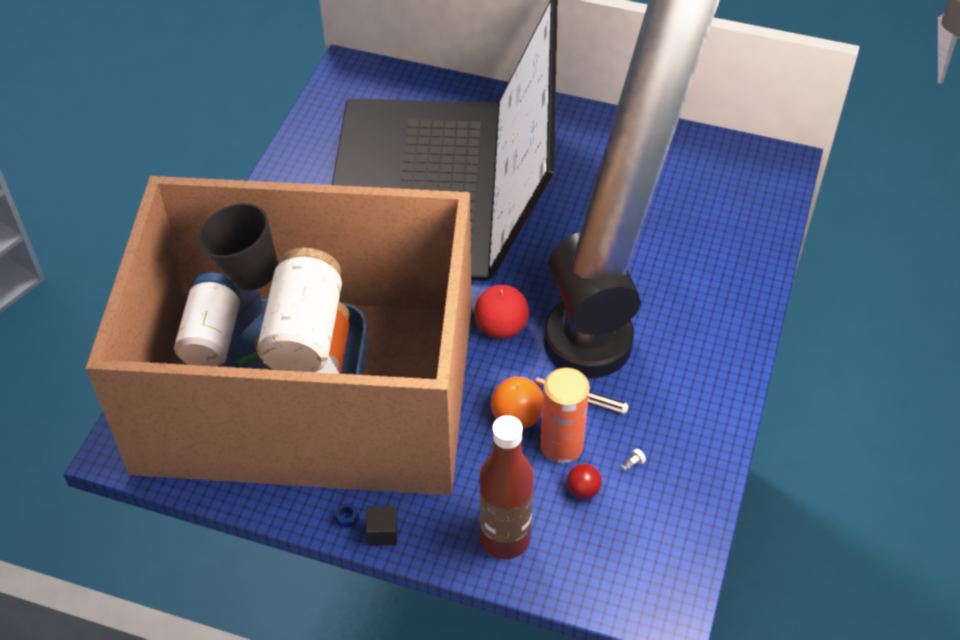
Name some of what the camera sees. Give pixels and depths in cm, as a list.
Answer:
- bottle (506, 493): 140.3 cm
- bolt (634, 459): 158.4 cm

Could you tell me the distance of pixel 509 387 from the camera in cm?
159.6

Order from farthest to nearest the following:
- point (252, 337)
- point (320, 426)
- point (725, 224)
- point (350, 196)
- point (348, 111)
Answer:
point (348, 111) > point (725, 224) > point (252, 337) > point (350, 196) > point (320, 426)

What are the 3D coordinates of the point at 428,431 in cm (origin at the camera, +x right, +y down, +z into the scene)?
(-5.9, 12.7, 146.4)

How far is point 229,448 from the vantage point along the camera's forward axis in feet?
5.001

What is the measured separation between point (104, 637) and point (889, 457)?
2132 mm

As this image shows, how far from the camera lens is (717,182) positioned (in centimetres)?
190.3

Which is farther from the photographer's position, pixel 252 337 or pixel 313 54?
pixel 313 54

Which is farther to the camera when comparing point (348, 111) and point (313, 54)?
point (313, 54)

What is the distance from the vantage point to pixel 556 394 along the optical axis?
1.498 meters

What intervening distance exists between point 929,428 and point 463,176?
134.7 centimetres

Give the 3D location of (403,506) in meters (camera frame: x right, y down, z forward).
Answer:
(-0.093, 0.226, 1.559)

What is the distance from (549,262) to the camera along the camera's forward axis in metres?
1.632

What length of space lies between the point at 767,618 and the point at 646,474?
39.32 inches

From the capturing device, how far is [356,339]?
1.713 metres

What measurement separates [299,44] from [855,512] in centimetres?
192.8

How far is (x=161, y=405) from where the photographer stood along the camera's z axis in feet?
4.804

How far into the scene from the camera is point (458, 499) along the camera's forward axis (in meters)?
1.565
